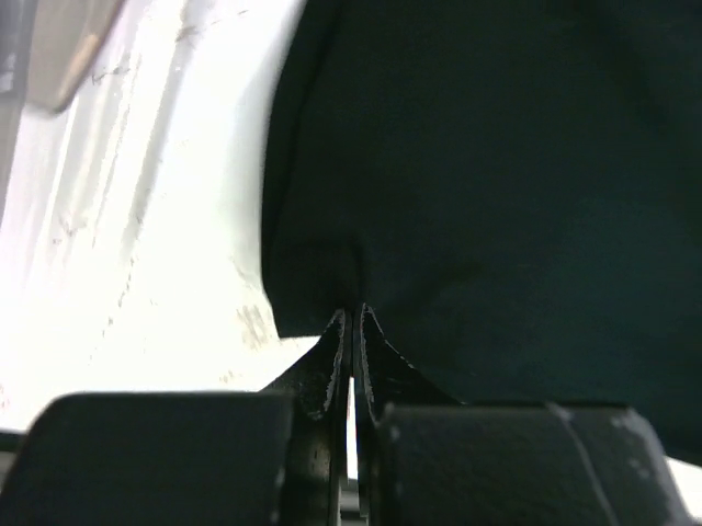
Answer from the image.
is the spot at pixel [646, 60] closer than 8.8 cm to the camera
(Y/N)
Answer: N
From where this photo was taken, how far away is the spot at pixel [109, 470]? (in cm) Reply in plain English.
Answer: From the lens, the spot at pixel [109, 470] is about 3.1 cm away.
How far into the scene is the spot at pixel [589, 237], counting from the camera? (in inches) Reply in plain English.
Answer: The estimated depth of the spot at pixel [589, 237] from the camera is 7.8 in.
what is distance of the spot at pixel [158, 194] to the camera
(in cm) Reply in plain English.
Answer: The estimated depth of the spot at pixel [158, 194] from the camera is 15.3 cm.
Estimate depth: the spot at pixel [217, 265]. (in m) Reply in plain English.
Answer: In this image, the depth of the spot at pixel [217, 265] is roughly 0.170 m.
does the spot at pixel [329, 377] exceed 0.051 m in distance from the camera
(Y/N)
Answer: Y
